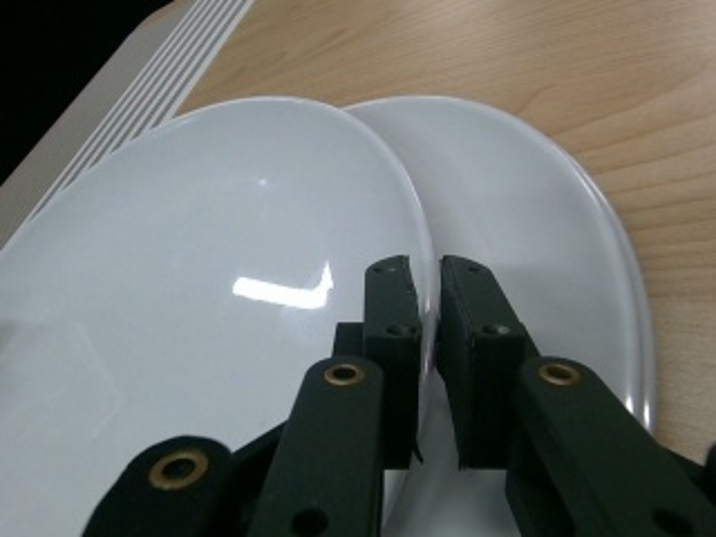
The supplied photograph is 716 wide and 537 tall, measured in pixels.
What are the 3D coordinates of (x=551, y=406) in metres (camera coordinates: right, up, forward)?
(0.025, -0.017, 0.060)

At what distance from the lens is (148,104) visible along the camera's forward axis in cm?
42.5

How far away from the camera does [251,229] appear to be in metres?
0.185

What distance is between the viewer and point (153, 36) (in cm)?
57.7

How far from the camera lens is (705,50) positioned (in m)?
0.141

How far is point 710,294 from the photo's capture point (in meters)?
0.104

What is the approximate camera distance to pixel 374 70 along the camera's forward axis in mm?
244

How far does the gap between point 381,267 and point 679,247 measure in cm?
7.6

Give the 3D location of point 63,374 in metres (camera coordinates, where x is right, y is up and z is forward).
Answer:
(-0.111, -0.040, 0.189)

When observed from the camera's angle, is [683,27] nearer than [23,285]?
Yes

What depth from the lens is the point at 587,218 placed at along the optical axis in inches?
4.58

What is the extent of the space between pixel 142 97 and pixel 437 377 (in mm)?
446

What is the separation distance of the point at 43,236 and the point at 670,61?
0.241 meters

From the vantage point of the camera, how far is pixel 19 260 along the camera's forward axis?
205mm

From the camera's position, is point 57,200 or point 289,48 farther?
point 289,48

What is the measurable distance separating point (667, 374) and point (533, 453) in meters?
0.055

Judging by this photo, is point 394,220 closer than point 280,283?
Yes
